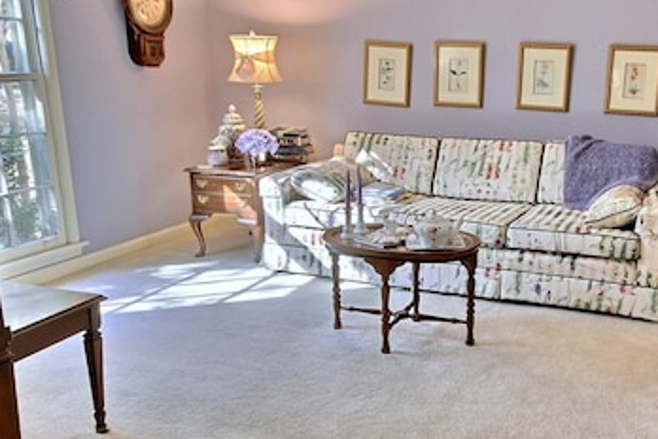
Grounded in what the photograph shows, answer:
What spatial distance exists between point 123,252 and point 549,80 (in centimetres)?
308

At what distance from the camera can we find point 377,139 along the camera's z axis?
450 centimetres

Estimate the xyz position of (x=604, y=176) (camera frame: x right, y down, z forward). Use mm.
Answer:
(1633, -253, 3656)

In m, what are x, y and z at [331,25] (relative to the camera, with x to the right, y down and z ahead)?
(0.03, -1.42, 4.77)

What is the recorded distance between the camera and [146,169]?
474 cm

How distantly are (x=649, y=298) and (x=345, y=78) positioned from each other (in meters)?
2.69

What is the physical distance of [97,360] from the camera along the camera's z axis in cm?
235

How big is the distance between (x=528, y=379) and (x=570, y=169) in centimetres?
163

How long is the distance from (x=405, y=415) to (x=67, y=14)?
3.10 metres

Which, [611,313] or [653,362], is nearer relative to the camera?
[653,362]

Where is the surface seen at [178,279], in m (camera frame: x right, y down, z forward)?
(-0.89, 0.36, 4.07)

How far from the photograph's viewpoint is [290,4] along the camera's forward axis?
4.87m

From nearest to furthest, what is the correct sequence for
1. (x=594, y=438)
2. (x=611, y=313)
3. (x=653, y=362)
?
(x=594, y=438) → (x=653, y=362) → (x=611, y=313)

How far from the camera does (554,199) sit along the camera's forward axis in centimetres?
391

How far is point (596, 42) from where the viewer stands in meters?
3.97

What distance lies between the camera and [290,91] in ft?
16.6

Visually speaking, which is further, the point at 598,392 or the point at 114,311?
the point at 114,311

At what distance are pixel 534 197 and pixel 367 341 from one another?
5.24ft

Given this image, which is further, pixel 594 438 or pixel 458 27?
pixel 458 27

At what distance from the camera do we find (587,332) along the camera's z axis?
10.2ft

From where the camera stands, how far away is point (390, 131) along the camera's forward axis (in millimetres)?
4751

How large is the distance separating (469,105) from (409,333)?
1961 mm

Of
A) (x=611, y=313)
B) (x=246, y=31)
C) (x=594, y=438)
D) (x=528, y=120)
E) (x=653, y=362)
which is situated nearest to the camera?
(x=594, y=438)
